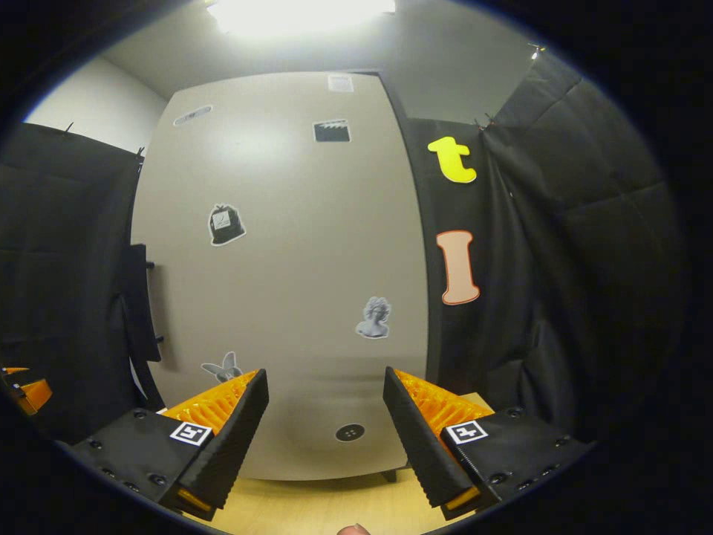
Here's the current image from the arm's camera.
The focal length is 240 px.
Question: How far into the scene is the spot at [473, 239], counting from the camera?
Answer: 898 millimeters.

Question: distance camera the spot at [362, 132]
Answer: That's 271 millimeters.

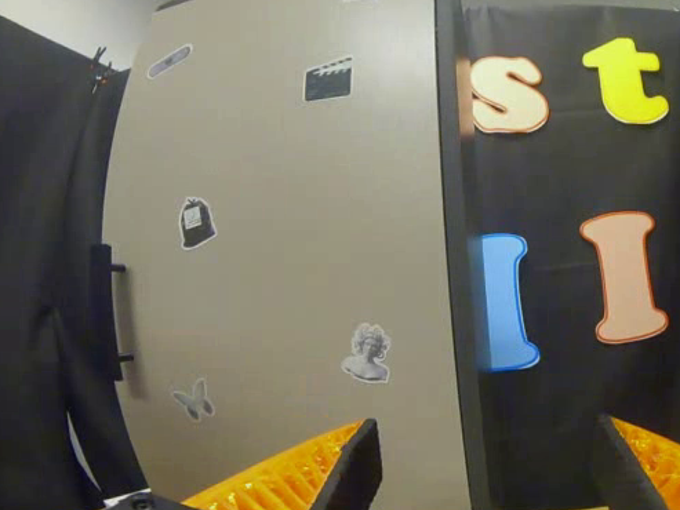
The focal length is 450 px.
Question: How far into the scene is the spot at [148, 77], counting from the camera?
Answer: 475 millimeters.

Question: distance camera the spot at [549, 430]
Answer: That's 834 millimeters.

